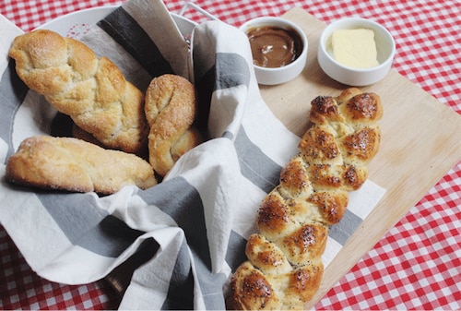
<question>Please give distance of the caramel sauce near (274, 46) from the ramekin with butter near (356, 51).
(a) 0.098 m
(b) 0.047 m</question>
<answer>a</answer>
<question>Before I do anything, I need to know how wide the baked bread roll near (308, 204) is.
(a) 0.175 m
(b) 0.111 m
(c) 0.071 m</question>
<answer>c</answer>
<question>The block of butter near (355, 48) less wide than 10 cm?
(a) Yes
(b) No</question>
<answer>a</answer>
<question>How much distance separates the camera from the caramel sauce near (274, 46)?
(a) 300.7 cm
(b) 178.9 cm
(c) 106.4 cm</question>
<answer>c</answer>
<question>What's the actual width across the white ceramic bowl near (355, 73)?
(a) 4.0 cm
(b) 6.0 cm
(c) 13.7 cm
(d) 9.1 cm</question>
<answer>d</answer>
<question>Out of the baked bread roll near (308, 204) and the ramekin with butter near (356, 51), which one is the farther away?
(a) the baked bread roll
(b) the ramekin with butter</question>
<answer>b</answer>
